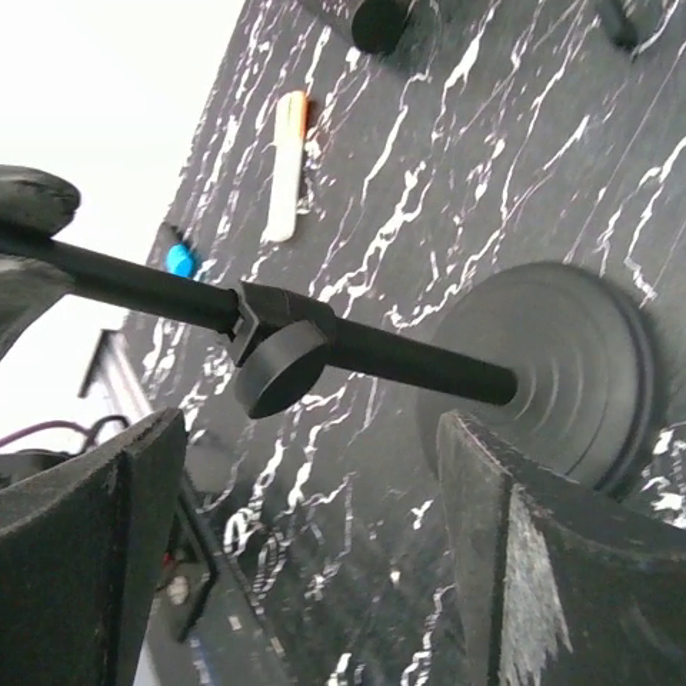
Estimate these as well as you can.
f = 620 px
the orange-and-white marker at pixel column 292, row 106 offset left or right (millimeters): left 25
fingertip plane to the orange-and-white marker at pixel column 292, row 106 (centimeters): 36.3
